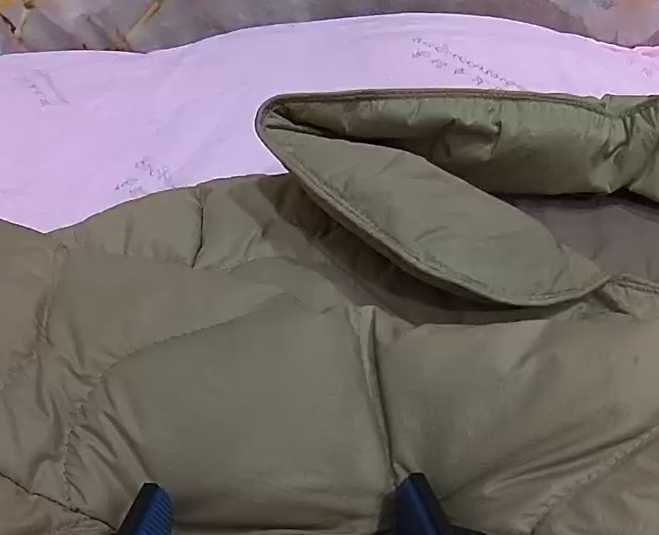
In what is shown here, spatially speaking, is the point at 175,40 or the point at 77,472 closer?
the point at 77,472

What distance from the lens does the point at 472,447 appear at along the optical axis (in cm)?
10.4

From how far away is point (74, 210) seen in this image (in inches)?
10.48

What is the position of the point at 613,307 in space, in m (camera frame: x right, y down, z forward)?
(0.091, 0.009, 0.146)

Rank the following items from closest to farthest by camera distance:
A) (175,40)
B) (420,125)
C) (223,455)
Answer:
1. (223,455)
2. (420,125)
3. (175,40)

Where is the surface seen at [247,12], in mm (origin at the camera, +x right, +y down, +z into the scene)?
(-74, -258, 463)

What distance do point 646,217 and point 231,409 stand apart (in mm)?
200

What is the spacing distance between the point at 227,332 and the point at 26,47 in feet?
1.786

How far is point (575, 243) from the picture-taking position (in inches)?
7.42

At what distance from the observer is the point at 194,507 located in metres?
0.105

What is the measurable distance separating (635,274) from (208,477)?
160 millimetres

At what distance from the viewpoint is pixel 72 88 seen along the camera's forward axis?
0.383 metres

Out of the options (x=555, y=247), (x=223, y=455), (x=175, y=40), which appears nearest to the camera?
(x=223, y=455)

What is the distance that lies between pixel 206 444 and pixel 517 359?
0.075m

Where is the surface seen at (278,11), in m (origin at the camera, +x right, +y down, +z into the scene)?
(-0.044, -0.257, 0.464)

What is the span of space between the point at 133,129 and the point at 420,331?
28.5cm

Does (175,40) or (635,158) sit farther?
(175,40)

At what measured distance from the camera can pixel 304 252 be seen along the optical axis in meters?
0.173

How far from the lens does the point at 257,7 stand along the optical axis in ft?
1.512

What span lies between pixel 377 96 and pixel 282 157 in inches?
1.96

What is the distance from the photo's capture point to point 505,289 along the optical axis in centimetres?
13.7

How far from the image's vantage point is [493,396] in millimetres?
108

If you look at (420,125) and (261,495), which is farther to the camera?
(420,125)
